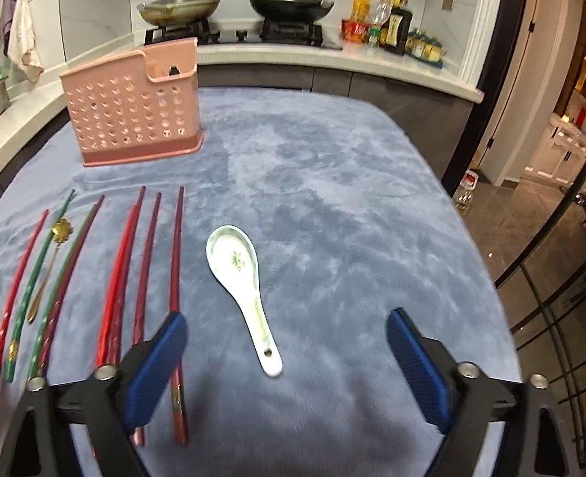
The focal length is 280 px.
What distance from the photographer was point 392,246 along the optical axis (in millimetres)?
245

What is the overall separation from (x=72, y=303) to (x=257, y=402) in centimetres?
17.7

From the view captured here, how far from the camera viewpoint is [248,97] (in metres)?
0.481

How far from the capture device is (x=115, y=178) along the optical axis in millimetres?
292

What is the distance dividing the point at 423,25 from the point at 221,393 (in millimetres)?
1620

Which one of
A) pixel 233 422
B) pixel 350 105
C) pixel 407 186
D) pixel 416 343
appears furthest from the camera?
pixel 350 105

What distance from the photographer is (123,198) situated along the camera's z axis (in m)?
0.267

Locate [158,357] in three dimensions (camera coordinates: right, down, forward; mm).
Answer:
(-43, 39, 77)

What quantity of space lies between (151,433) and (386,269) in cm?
22.1

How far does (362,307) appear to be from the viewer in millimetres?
204

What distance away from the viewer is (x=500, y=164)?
1.766 m

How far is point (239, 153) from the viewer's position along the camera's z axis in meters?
0.329

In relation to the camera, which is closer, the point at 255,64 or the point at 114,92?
the point at 114,92

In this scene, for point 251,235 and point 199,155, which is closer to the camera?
point 251,235

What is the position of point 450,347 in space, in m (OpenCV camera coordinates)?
(0.124, 0.085, 0.181)

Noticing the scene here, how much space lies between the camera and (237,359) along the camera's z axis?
17.2cm

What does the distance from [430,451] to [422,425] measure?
0.021 metres
